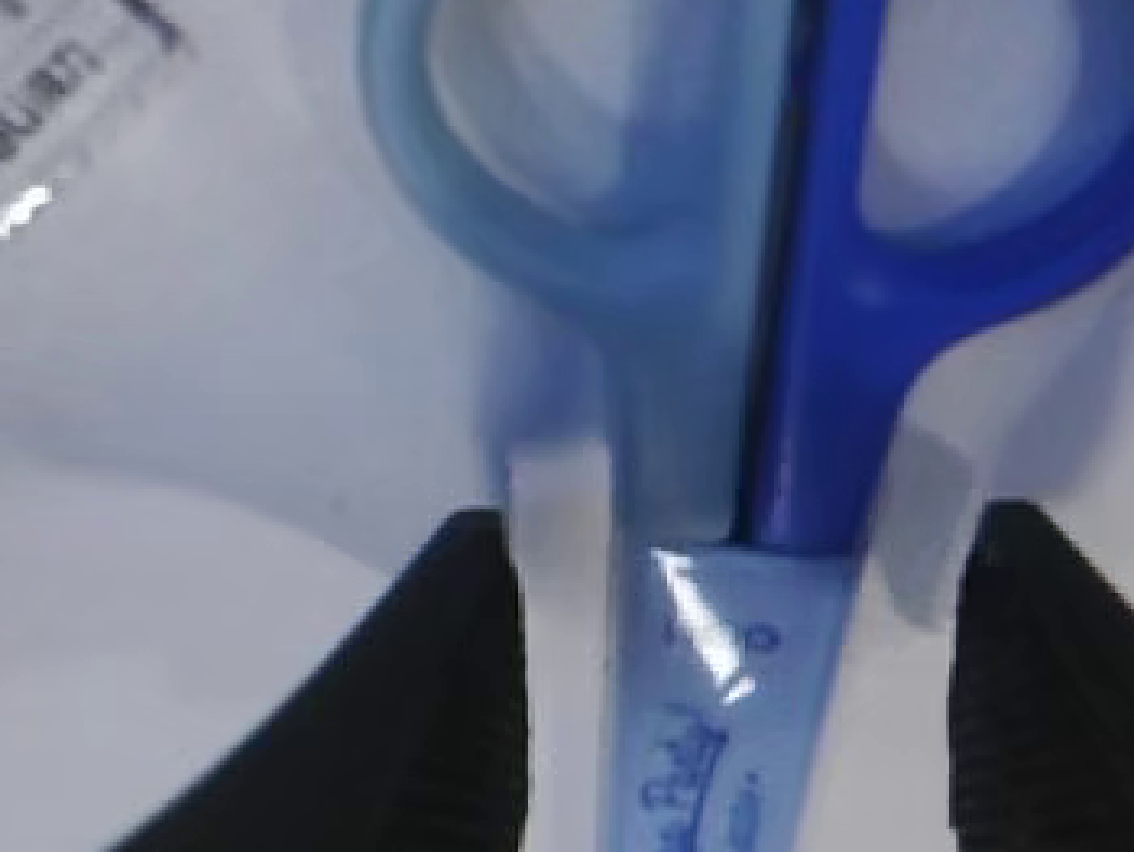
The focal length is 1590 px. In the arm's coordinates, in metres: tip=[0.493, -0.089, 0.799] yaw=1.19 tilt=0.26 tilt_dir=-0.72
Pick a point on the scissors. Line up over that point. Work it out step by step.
Scissors: at (759, 409)
Going straight down, the gripper lands at: (728, 556)
Offset right in the picture ≈ 0.002 m
Offset up in the picture ≈ 0.015 m
Picture right, in the arm's axes = (cos(yaw), sin(yaw)) = (cos(1.19), sin(1.19)) = (0.372, 0.928)
Picture up, in the arm's axes = (-sin(yaw), cos(yaw)) = (-0.928, 0.372)
Move = offset right · picture right + offset up · picture up = 0.002 · (0.372, 0.928) + 0.015 · (-0.928, 0.372) = (-0.013, 0.007) m
Goal = tip + move = (0.493, -0.089) + (-0.013, 0.007) = (0.480, -0.082) m
Distance to move = √((-0.013)² + 0.007²) = 0.015 m
Lined up before moving (within 0.02 m)? 0.015 < 0.02, so yes
